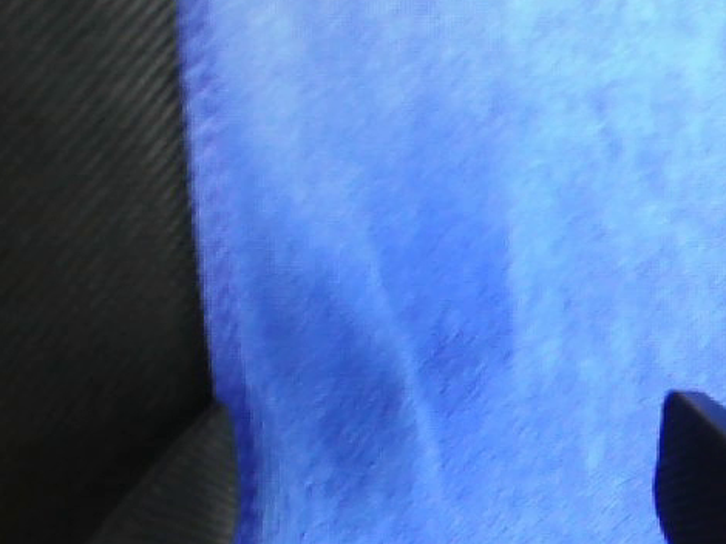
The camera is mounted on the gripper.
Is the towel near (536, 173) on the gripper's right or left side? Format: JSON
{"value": "right"}
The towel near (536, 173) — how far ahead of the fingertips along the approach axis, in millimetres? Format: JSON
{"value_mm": 54}
